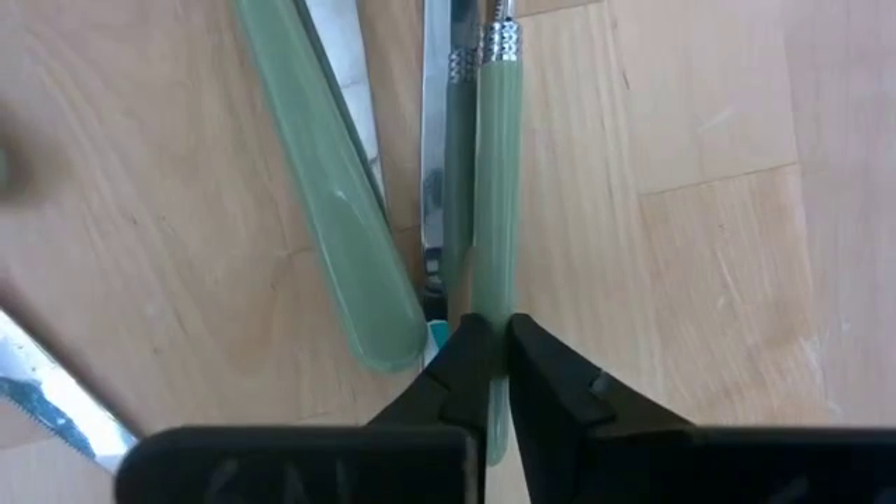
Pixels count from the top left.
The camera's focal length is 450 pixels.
- Would shoving the serrated blade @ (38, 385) leftward bring it closer to the middle of the picture?
- No
- Scanning the gripper left-to-right across the camera view, does it line up with the serrated blade before or after crossing where it is now?
- Before
